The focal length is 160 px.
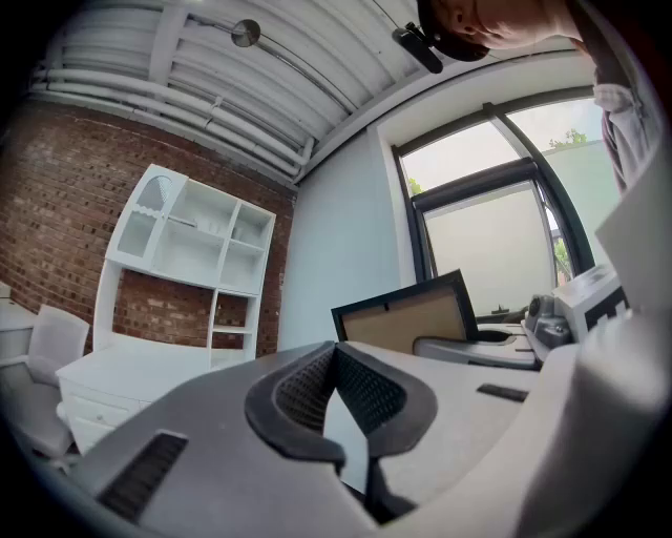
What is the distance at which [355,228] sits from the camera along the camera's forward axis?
1004mm

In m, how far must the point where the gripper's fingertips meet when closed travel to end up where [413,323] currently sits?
0.07

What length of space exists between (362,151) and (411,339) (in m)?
1.48

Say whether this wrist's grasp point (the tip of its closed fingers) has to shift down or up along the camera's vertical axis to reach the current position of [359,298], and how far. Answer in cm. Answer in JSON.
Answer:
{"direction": "down", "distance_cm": 11.9}

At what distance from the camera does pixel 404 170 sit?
1096 mm

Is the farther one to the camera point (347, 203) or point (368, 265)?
point (347, 203)

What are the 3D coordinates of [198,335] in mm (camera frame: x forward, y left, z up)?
(885, 981, -494)

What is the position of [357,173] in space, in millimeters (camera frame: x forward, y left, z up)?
(1133, -180, 738)

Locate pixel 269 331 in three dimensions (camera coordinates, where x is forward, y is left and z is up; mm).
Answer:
(1281, 575, -564)

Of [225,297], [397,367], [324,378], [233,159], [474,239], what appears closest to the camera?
[397,367]

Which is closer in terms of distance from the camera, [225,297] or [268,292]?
[225,297]

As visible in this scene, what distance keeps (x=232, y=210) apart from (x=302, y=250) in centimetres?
66.5

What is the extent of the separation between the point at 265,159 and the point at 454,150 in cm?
164.8

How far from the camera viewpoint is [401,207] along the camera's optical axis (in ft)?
2.93

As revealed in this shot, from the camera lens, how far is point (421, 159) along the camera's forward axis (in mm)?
1105

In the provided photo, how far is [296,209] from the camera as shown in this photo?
66.67 inches

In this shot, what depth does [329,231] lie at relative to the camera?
1182 mm

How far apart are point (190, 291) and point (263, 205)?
1.02 metres

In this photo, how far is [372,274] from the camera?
0.83 m

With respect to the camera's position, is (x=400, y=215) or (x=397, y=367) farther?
(x=400, y=215)

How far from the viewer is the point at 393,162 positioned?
1.06 metres

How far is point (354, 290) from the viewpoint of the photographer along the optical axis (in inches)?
35.03

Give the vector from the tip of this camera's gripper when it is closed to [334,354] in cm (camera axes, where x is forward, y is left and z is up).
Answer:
(-1.2, 0.8, -0.5)

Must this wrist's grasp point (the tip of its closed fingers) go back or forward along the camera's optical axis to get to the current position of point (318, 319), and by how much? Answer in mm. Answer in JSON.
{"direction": "forward", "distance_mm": 913}

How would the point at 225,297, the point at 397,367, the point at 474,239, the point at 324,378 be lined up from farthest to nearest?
1. the point at 225,297
2. the point at 474,239
3. the point at 324,378
4. the point at 397,367

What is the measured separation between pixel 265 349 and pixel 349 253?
108.1 cm

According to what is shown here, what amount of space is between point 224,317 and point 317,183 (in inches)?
59.50
